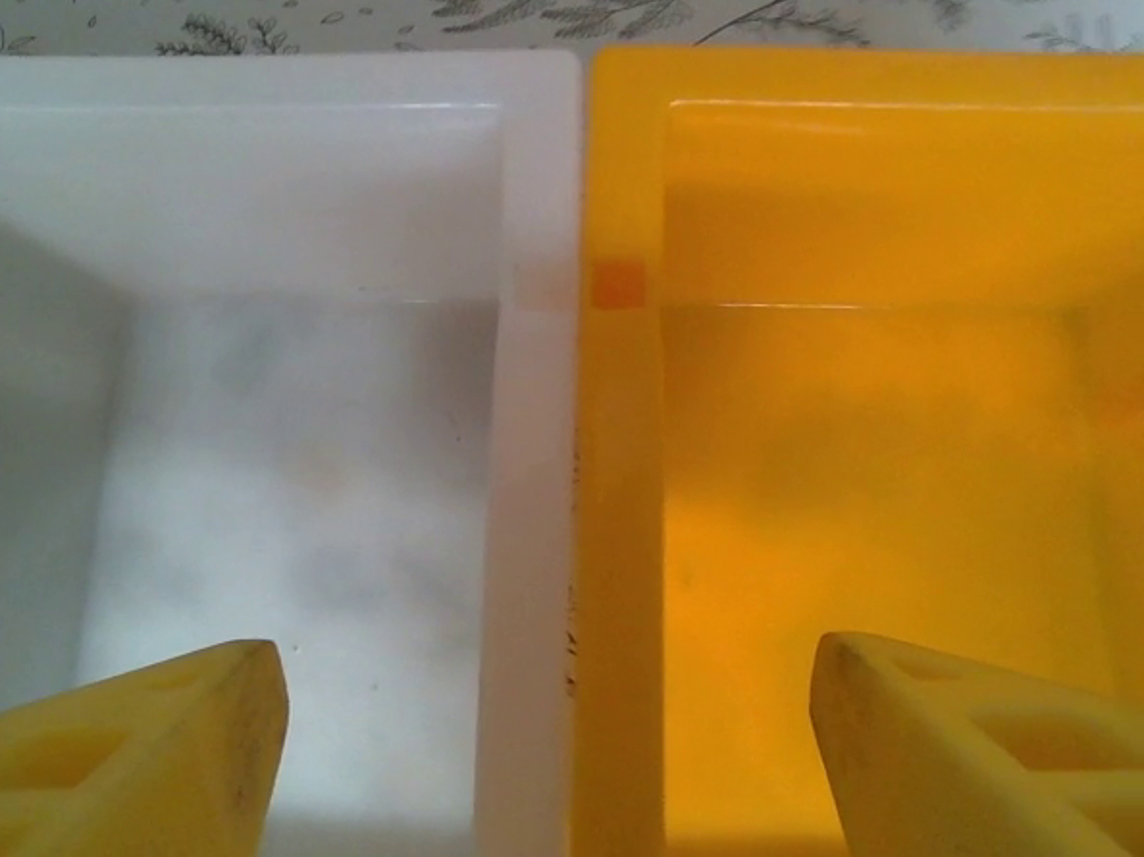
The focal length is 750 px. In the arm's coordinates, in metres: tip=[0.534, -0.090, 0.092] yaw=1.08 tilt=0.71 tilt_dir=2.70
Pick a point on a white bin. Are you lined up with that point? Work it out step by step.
White bin: pixel (297, 145)
Where the gripper would land if it went straight down: (548, 670)
Offset right in the picture ≈ -0.037 m
Offset up in the picture ≈ 0.075 m
Picture right, in the arm's axes = (cos(yaw), sin(yaw)) = (cos(1.08), sin(1.08)) = (0.471, 0.882)
Picture up, in the arm's axes = (-sin(yaw), cos(yaw)) = (-0.882, 0.471)
Move = offset right · picture right + offset up · picture up = -0.037 · (0.471, 0.882) + 0.075 · (-0.882, 0.471) = (-0.084, 0.003) m
Goal = tip + move = (0.534, -0.090) + (-0.084, 0.003) = (0.450, -0.087) m
Length of the move = √((-0.084)² + 0.003²) = 0.084 m
Lined up (within 0.02 m)? 0.084 ≥ 0.02, so no
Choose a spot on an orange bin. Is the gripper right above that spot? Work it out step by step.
Orange bin: pixel (836, 126)
Where the gripper would land if it went straight down: (548, 670)
Offset right in the picture ≈ 0.042 m
Offset up in the picture ≈ 0.074 m
Picture right, in the arm's axes = (cos(yaw), sin(yaw)) = (cos(1.08), sin(1.08)) = (0.471, 0.882)
Picture up, in the arm's axes = (-sin(yaw), cos(yaw)) = (-0.882, 0.471)
Move = offset right · picture right + offset up · picture up = 0.042 · (0.471, 0.882) + 0.074 · (-0.882, 0.471) = (-0.045, 0.072) m
Goal = tip + move = (0.534, -0.090) + (-0.045, 0.072) = (0.489, -0.018) m
Length of the move = √((-0.045)² + 0.072²) = 0.085 m
Lined up (within 0.02 m)? 0.085 ≥ 0.02, so no
